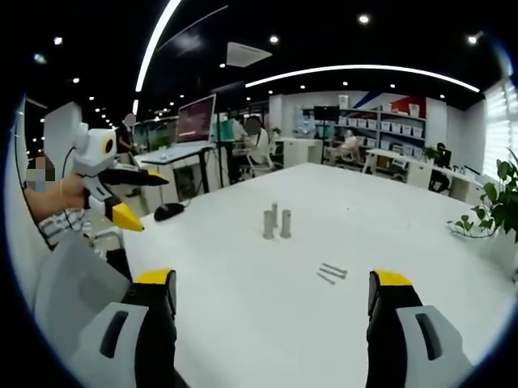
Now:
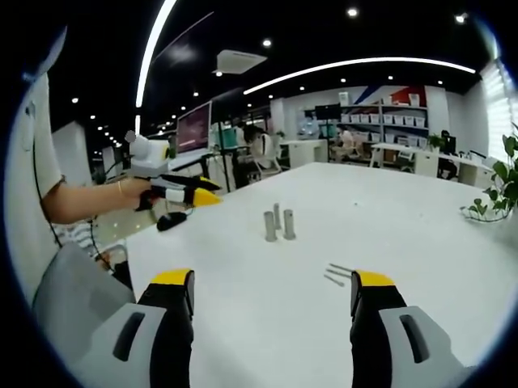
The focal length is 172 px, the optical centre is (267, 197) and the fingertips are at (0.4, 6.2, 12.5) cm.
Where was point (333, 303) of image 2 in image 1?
[326, 302]
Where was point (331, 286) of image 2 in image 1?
[324, 284]
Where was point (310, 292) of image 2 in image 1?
[305, 288]
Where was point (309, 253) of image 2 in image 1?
[304, 252]
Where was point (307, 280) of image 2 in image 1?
[302, 278]
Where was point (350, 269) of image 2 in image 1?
[341, 269]
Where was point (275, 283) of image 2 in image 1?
[272, 278]
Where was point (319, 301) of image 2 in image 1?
[313, 298]
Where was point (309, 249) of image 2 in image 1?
[304, 248]
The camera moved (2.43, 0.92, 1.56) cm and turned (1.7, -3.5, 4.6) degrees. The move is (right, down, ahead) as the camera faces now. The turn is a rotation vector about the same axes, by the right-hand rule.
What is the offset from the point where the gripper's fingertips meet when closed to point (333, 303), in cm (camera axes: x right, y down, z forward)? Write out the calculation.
In image 1: (326, 302)
Lens distortion: large, but it has little effect on this depth
With the camera's turn undone = (326, 302) rotated by (-1.7, 3.5, -4.6) degrees = (348, 306)
Parallax in x = 348 - 333 = 15 px
Pixels from centre = 348 - 267 = 81 px
Depth = (focal length · move right - pixels from centre · move ahead) / parallax = (172 · 2.43 - 81 · 1.56) / 15 = (417.96 - 126.36) / 15 = 291.6 / 15 = 19.4 cm
Right of the camera ≈ 9.2 cm
Down from the camera ≈ 14.8 cm
Offset = (right, down, depth) - fingertips = (9.2, 14.8, 19.4) - (0.4, 6.2, 12.5) = (8.8, 8.6, 6.9) cm
Between the fingers? no
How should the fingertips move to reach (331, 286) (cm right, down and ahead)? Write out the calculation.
In image 1: (324, 284)
Lens distortion: large, but it has little effect on this depth
With the camera's turn undone = (324, 284) rotated by (-1.7, 3.5, -4.6) degrees = (344, 287)
Parallax in x = 344 - 331 = 13 px
Pixels from centre = 344 - 267 = 77 px
Depth = (focal length · move right - pixels from centre · move ahead) / parallax = (172 · 2.43 - 77 · 1.56) / 13 = (417.96 - 120.12) / 13 = 297.84 / 13 = 22.9 cm
Right of the camera ≈ 10.0 cm
Down from the camera ≈ 13.8 cm
Offset = (right, down, depth) - fingertips = (10.0, 13.8, 22.9) - (0.4, 6.2, 12.5) = (9.6, 7.6, 10.4) cm
Between the fingers? no
